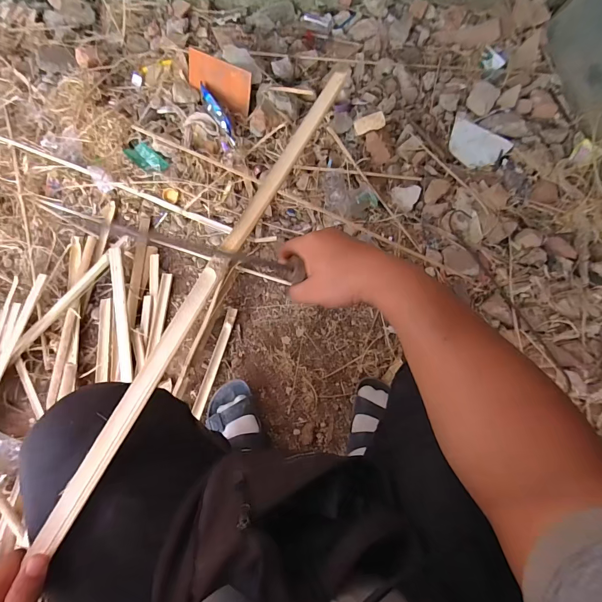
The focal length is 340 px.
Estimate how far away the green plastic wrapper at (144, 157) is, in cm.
89.7
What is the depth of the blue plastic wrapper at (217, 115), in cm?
89.6
